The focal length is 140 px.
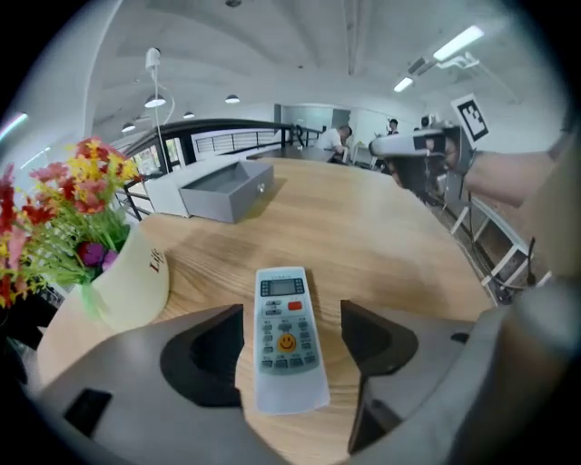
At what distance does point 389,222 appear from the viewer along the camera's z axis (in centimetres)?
27.8

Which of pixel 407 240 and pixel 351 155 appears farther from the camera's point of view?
pixel 351 155

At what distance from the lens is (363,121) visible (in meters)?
3.834

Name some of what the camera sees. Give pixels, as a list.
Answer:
- grey drawer (228,193)

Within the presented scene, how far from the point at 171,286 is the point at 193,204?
161 mm

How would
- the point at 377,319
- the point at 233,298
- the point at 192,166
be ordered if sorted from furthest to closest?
the point at 192,166 → the point at 233,298 → the point at 377,319

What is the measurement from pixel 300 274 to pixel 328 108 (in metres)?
6.357

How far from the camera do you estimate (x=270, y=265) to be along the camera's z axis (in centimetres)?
18.1

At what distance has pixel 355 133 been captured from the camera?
13.921 ft

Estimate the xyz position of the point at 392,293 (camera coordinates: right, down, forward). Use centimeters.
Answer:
(13.1, 7.8, 14.9)

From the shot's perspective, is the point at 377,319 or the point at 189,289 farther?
the point at 189,289

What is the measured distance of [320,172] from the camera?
1.873 feet

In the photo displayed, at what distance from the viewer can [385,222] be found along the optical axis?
0.281 metres

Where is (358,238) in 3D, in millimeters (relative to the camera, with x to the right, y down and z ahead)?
(117, 7, 233)

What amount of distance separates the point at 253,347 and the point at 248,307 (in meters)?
0.042

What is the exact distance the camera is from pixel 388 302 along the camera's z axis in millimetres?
140

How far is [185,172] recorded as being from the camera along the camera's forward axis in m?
0.289

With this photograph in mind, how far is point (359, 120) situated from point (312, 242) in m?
6.060
